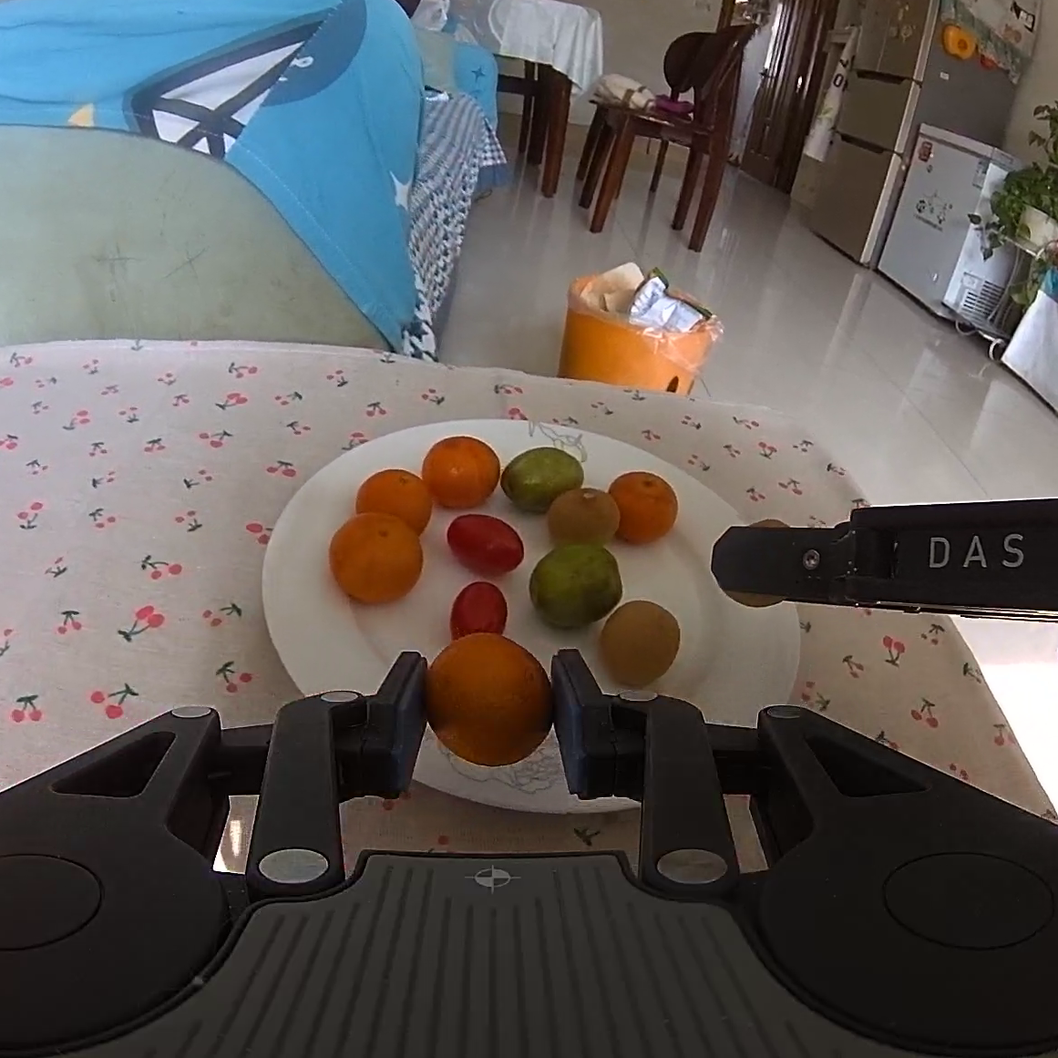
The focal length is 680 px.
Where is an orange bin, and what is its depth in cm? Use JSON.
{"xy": [602, 348], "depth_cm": 78.7}
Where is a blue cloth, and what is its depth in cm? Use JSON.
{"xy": [283, 72], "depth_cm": 28.3}
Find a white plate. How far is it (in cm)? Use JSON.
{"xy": [734, 664], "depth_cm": 23.4}
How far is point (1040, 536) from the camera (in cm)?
8.8
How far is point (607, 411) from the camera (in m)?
0.39
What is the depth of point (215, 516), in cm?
27.3
